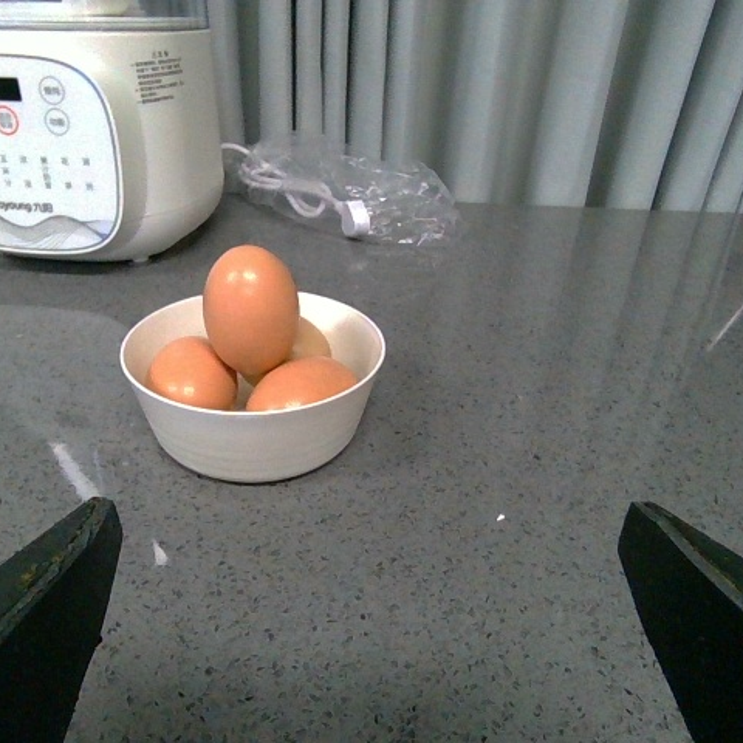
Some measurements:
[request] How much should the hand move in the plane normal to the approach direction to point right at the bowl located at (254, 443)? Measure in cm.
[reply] left 3.0cm / down 7.6cm
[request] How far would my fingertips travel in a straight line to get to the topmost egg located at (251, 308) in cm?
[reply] 17.3cm
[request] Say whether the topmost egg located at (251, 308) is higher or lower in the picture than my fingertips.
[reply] higher
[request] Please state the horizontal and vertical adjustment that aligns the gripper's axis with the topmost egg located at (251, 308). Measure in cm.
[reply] left 3.3cm / down 3.5cm
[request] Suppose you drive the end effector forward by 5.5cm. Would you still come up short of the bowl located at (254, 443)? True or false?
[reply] true
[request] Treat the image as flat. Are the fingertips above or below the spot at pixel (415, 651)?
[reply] above
